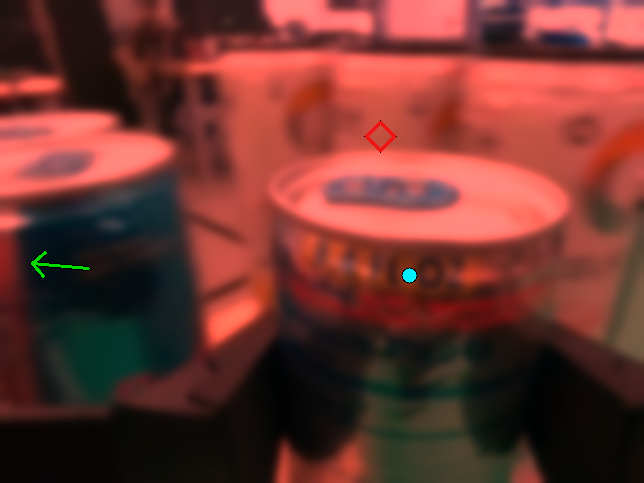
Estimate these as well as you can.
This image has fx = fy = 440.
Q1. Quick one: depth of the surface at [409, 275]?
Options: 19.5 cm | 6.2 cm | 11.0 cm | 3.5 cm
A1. 6.2 cm

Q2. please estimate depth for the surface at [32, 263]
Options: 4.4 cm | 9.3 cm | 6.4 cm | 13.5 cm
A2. 9.3 cm

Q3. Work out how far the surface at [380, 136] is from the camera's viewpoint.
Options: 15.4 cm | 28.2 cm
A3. 15.4 cm

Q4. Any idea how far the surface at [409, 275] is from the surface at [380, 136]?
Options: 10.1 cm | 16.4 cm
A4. 10.1 cm

